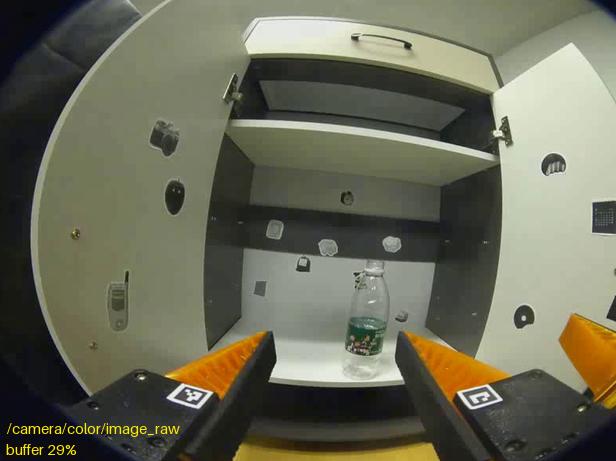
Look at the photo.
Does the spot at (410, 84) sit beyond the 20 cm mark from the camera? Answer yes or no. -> Yes
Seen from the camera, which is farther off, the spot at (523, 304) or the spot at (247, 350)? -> The spot at (523, 304)
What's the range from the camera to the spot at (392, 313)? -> 57.0 cm
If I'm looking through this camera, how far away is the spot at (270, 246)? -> 60.1 cm
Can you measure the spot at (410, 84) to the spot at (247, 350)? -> 52.1 cm
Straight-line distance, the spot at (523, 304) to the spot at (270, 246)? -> 53.2 cm
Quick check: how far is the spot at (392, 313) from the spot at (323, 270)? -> 21.3 cm
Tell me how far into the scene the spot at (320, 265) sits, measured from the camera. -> 59.1 cm
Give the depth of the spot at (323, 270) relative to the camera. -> 59.0 cm
